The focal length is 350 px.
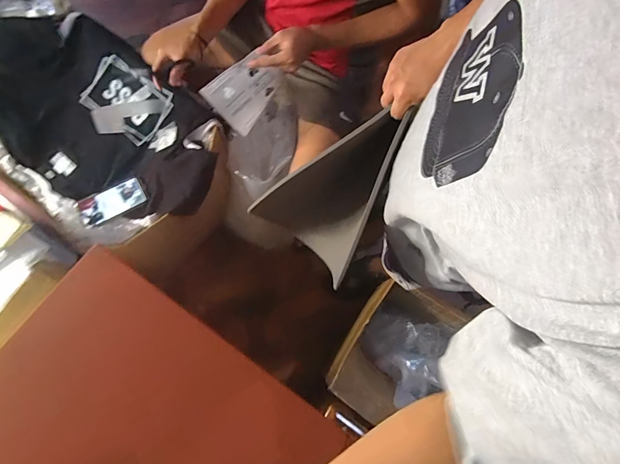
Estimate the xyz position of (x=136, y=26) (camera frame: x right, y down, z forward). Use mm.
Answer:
(-839, -992, 1687)

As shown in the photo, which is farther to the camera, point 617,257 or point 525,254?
point 525,254

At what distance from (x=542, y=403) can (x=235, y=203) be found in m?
0.934

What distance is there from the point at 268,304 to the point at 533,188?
3.972 feet

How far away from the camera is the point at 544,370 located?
200 millimetres

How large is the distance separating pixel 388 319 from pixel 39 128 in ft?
3.785

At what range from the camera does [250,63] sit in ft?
2.506

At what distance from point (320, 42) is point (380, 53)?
0.191m

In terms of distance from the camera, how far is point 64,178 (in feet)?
3.074

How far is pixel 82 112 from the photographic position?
975 millimetres

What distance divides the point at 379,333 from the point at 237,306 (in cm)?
53.7

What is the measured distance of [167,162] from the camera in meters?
0.907

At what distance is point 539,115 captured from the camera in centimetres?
20.8

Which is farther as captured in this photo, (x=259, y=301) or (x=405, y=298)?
(x=259, y=301)

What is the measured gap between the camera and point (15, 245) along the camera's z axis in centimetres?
70.1

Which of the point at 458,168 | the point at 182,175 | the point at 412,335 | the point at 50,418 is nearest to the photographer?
the point at 458,168

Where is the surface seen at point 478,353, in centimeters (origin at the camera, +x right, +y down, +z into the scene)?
(13.1, 9.5, 27.2)

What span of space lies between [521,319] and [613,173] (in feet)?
0.359

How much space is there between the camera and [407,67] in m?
0.487

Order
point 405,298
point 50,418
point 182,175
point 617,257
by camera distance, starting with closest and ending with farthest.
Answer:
1. point 617,257
2. point 50,418
3. point 182,175
4. point 405,298

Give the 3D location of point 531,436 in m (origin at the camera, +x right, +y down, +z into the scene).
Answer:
(0.137, 0.127, 0.216)

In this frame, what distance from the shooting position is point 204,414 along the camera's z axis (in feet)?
1.389

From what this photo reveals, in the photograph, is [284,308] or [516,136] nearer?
[516,136]
